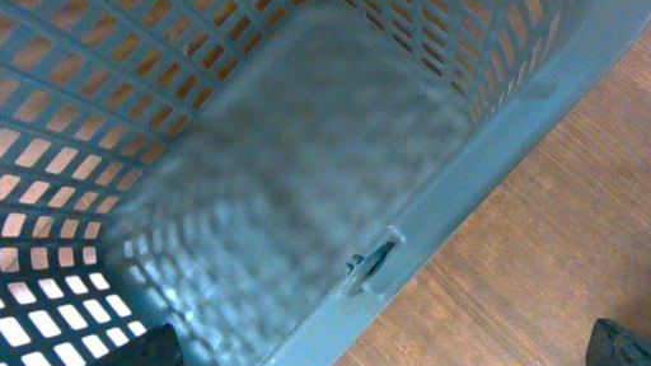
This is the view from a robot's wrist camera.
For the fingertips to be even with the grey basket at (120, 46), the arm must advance 24 centimetres.
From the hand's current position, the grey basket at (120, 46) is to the left.
